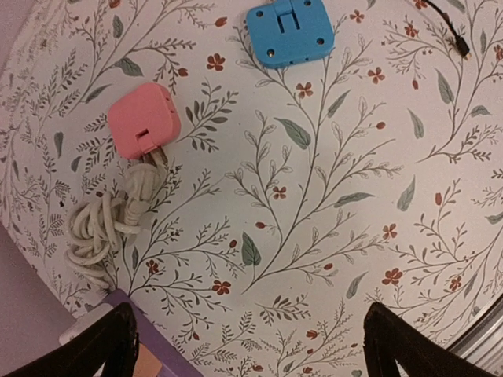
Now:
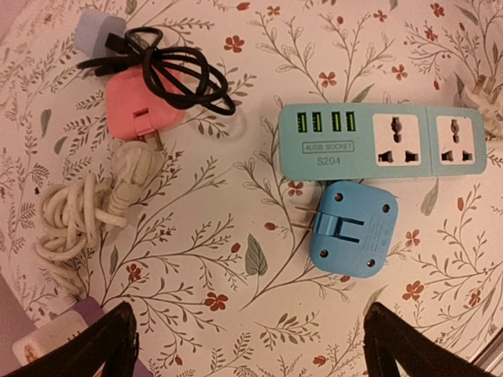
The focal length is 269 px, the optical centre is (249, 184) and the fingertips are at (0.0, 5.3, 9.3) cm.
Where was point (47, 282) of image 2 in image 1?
[80, 279]
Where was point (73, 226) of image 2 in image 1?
[97, 238]
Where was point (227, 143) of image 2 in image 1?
[218, 156]
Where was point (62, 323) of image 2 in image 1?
[97, 315]
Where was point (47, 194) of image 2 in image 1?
[73, 212]
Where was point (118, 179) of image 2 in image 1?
[129, 196]
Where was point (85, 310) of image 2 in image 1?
[115, 301]
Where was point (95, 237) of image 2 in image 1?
[117, 243]
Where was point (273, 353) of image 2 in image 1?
[271, 328]
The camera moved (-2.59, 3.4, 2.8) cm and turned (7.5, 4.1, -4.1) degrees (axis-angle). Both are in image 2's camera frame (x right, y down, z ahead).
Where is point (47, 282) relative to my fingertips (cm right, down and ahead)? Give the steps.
In image 1: (80, 279)
Lens distortion: too large to triangulate
Depth by eye ≈ 22.5 cm
Right of the camera ≈ -22.3 cm
Down from the camera ≈ 10.8 cm
From the fingertips = (right, down, depth) - fingertips = (-22.3, 10.8, 22.5) - (0.0, 5.3, 9.3) = (-22.3, 5.5, 13.2) cm
Between the fingers? no
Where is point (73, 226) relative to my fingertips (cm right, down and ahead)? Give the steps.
In image 1: (97, 238)
Lens distortion: large, but it has little effect on this depth
With the camera's turn undone = (97, 238) rotated by (-7.5, -4.1, 4.1) degrees = (59, 266)
Parallax in y = 266 - 226 = 40 px
Pixels from centre = 266 - 184 = 82 px
Depth = (focal length × move down - pixels from centre × move ahead) / parallax = (269 × 3.4 - 82 × 2.8) / 40 = (914.6 - 229.6) / 40 = 685 / 40 = 17.1 cm
Right of the camera ≈ -13.2 cm
Down from the camera ≈ 3.2 cm
From the fingertips = (right, down, depth) - fingertips = (-13.2, 3.2, 17.1) - (0.0, 5.3, 9.3) = (-13.2, -2.1, 7.8) cm
Between the fingers? no
